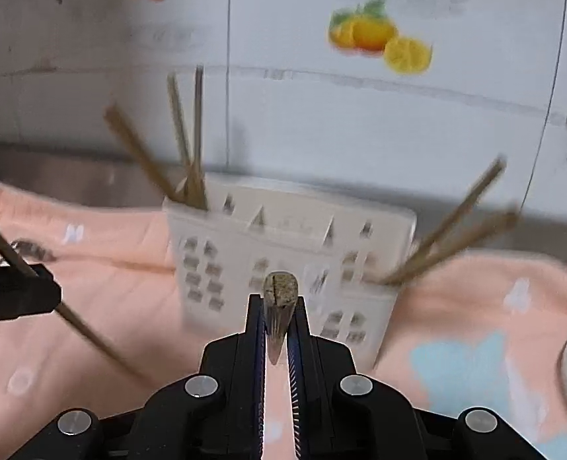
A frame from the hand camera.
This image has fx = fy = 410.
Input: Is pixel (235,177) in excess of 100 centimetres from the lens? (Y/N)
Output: N.
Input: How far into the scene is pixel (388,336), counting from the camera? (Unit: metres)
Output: It's roughly 0.391 metres from the lens.
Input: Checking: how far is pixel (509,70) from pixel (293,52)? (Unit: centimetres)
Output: Looks like 21.1 centimetres.
